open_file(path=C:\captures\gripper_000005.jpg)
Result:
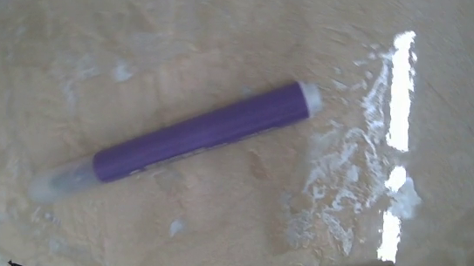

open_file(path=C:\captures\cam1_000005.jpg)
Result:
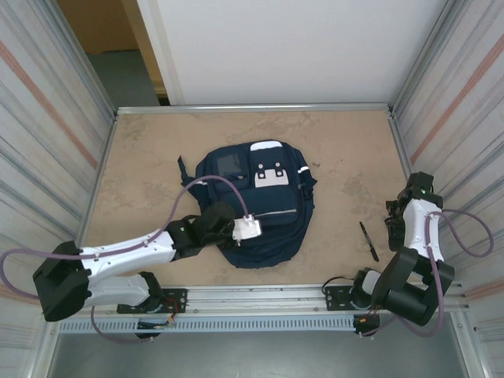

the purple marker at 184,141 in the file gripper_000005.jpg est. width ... 1.4 centimetres
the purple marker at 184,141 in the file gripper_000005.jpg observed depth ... 14.4 centimetres
